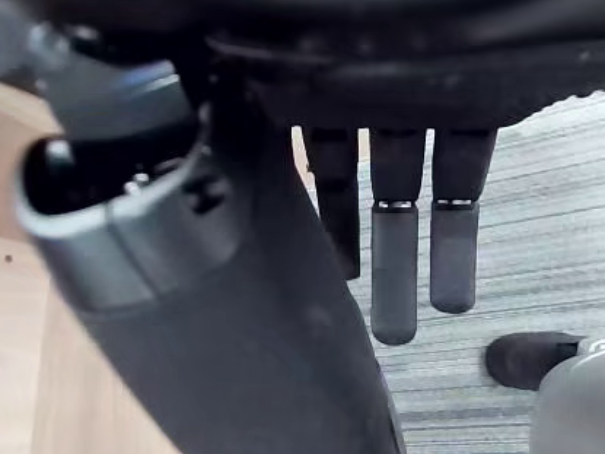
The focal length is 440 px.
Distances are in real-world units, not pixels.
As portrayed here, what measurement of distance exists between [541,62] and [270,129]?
0.128 ft

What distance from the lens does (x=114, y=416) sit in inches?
28.67

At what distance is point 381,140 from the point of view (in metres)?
0.125

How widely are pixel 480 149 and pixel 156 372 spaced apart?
3.79 inches

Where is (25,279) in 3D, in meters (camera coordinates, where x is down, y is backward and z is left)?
(0.084, -0.810, 0.449)

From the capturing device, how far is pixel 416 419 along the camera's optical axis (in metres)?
0.580

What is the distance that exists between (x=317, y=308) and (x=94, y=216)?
3.1 cm

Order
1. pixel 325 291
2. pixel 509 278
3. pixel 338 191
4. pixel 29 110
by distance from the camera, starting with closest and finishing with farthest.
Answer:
pixel 325 291, pixel 338 191, pixel 29 110, pixel 509 278

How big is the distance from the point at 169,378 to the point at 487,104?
0.208 feet

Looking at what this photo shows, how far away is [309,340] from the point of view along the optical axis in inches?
2.60

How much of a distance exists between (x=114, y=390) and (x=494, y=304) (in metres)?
0.585

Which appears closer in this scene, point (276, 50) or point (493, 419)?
point (276, 50)

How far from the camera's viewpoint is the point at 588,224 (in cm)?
52.4

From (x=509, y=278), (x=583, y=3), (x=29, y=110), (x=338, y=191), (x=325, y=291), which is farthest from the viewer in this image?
(x=509, y=278)

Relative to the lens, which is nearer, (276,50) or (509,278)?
(276,50)

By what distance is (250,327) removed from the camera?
62mm

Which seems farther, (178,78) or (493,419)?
(493,419)

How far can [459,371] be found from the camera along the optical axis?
1.855 feet

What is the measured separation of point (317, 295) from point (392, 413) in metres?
0.039

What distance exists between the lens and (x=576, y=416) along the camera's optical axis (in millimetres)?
152

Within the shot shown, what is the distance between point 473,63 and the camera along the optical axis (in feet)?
0.185

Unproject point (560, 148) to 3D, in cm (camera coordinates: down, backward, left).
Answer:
(-11.0, -56.0, -35.6)

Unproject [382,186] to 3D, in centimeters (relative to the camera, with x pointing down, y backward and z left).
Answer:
(-1.3, -13.7, -2.5)
